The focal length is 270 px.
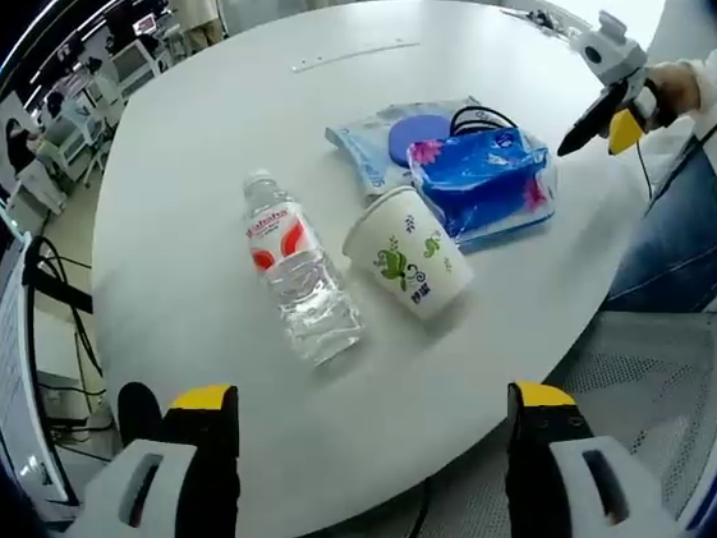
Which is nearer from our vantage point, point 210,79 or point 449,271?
point 449,271

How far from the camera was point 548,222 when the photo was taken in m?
0.242

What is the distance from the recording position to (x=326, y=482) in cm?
16.5

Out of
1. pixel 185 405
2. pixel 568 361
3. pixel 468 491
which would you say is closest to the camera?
pixel 185 405

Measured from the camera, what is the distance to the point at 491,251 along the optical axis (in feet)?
0.763

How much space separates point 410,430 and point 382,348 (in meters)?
0.071

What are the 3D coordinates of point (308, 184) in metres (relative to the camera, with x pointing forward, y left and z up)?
(0.275, 0.054, 0.090)

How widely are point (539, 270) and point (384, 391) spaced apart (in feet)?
0.610

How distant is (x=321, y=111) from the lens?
329mm

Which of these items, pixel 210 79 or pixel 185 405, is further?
pixel 210 79

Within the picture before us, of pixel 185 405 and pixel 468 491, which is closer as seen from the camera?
pixel 185 405

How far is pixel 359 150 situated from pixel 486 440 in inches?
11.81

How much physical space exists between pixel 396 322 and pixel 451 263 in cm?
7.1

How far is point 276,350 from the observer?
21.1 cm

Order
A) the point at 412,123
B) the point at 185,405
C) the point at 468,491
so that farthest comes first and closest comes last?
the point at 412,123 > the point at 468,491 > the point at 185,405

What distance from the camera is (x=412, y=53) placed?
1.349ft

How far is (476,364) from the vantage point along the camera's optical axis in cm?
19.5

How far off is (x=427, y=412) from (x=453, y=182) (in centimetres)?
19.4

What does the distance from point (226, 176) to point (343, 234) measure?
17.6 cm

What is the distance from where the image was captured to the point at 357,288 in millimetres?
228

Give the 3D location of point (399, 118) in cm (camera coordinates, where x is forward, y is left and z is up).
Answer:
(29.3, -4.8, 18.6)

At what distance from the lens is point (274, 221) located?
19.1 cm

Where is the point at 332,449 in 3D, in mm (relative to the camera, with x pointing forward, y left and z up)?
(177, 22, -141)
